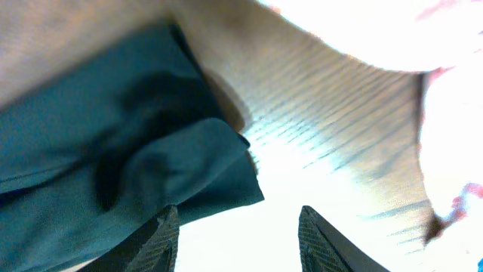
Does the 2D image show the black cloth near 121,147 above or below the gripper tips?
Above
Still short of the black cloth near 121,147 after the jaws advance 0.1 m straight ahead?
No
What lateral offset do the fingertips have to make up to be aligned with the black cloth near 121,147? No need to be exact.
Left by 0.08 m
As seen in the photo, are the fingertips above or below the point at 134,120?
Below
